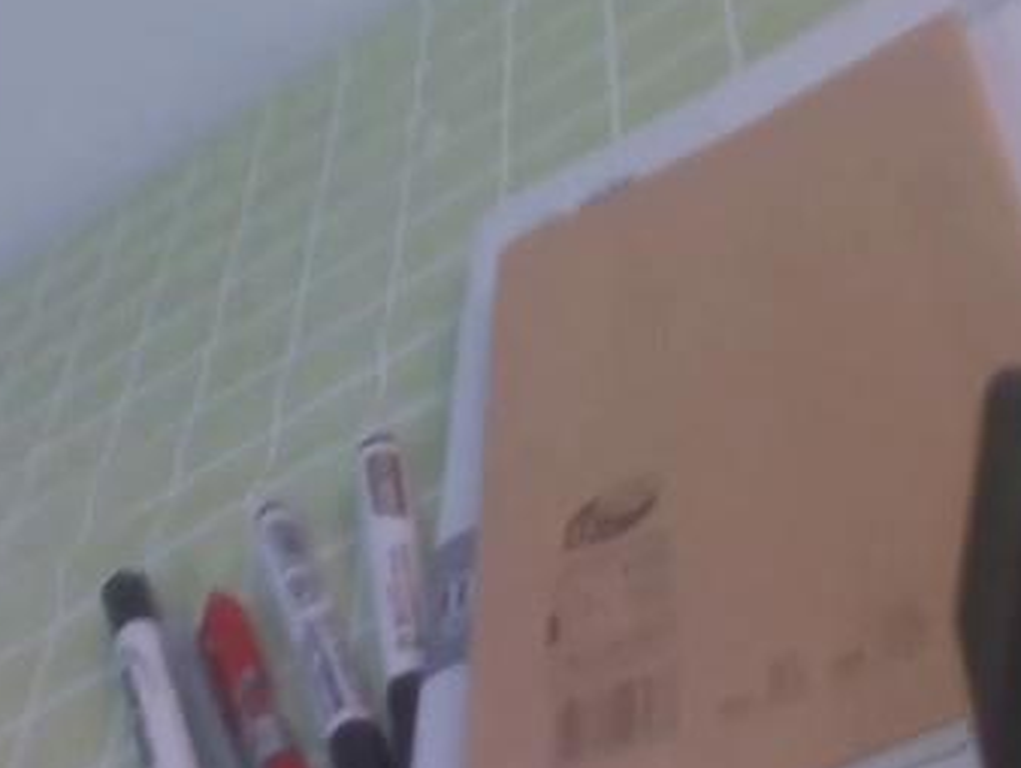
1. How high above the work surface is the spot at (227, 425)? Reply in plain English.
Its height is 0.0 centimeters.
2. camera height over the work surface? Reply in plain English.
The camera is at 27.1 centimeters.
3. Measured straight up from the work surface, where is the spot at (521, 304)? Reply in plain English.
Its height is 2.9 centimeters.
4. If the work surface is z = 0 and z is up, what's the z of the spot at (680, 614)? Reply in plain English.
Its height is 2.8 centimeters.
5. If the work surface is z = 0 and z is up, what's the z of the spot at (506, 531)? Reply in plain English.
Its height is 3.1 centimeters.
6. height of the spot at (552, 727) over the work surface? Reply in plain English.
Its height is 3.0 centimeters.
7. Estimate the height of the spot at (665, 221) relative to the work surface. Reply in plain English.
Its height is 2.8 centimeters.
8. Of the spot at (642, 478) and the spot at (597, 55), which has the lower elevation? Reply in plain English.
It's the spot at (597, 55).
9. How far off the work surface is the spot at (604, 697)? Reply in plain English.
It's 3.0 centimeters up.
